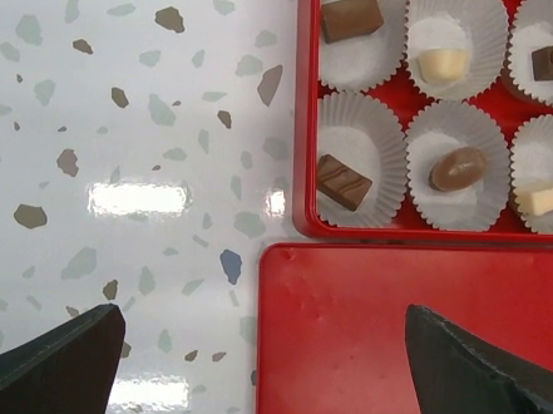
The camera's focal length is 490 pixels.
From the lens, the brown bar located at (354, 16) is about 0.299 meters away.
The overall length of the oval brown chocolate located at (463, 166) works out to 0.036 meters.
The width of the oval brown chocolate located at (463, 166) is 0.024 meters.
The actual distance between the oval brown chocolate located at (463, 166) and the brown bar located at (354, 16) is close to 0.113 meters.
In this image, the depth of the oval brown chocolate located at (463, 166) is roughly 0.296 meters.
